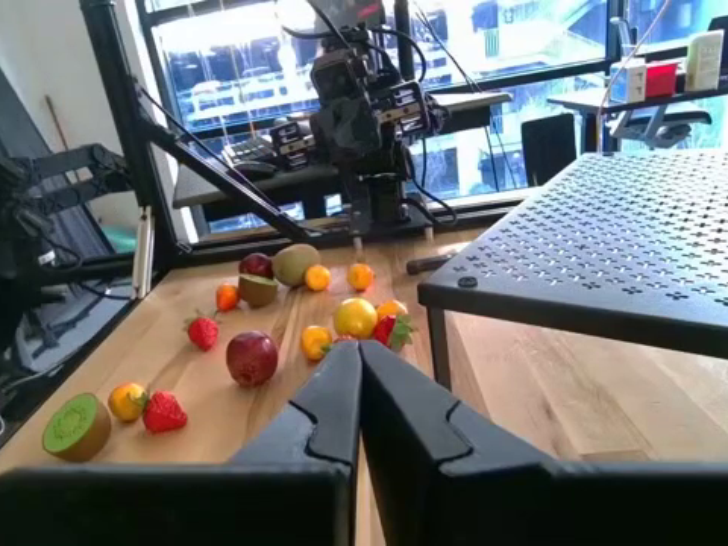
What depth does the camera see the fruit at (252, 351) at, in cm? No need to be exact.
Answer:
43 cm
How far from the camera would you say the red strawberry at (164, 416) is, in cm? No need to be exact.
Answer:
39 cm
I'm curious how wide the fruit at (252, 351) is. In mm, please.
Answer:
44 mm
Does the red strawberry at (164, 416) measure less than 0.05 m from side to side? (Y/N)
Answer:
Y
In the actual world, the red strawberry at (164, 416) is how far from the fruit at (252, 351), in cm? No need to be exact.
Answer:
9 cm
